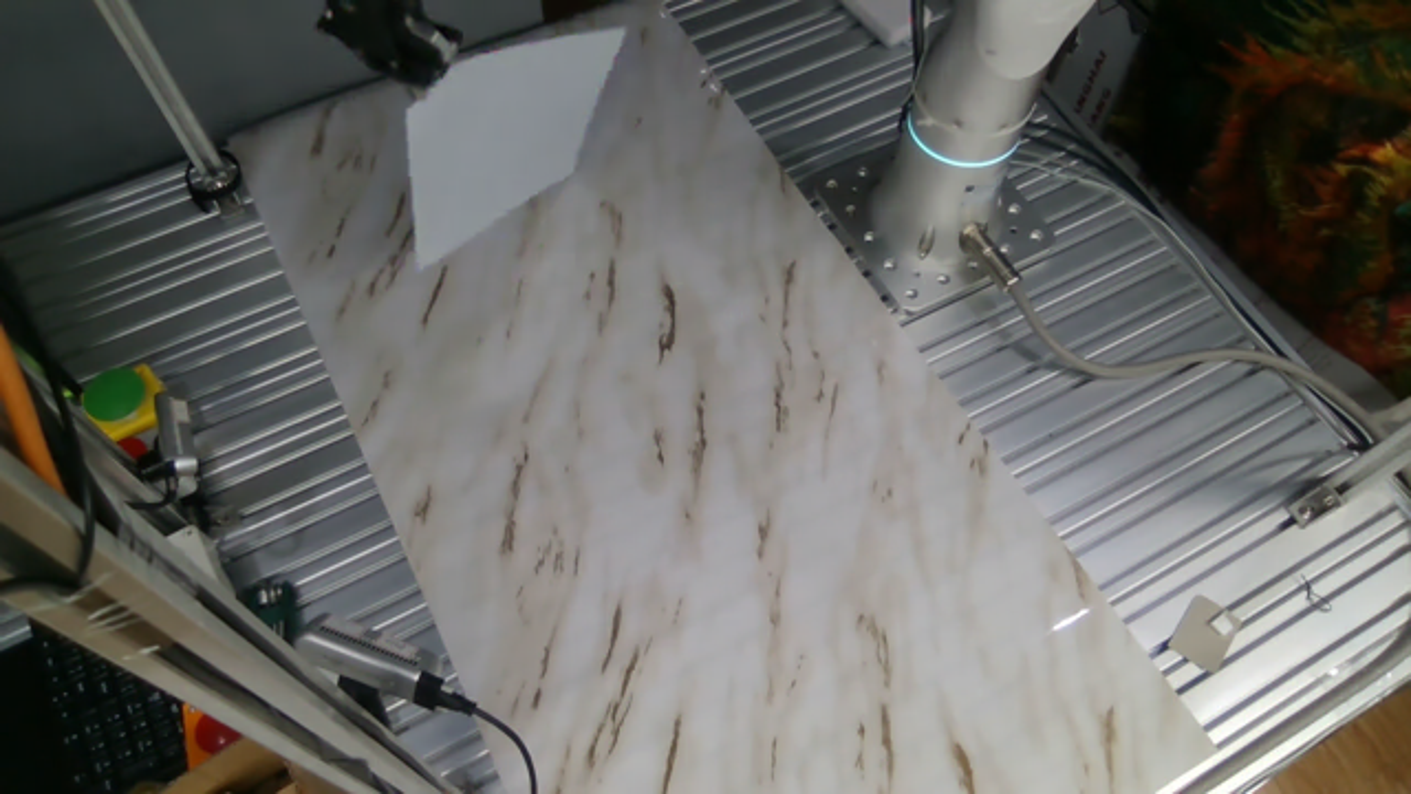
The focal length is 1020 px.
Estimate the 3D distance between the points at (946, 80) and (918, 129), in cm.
8.4
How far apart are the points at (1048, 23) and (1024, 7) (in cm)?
4.2
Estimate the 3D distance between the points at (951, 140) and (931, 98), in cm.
5.0
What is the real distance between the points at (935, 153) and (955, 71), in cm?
10.9
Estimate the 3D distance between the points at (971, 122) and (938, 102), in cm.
3.9
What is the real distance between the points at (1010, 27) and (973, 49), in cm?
5.4
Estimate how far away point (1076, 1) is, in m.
0.908
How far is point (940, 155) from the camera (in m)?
1.086
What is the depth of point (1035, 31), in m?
0.924
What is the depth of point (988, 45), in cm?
94.1
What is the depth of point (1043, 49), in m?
0.956
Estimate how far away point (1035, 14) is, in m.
0.902
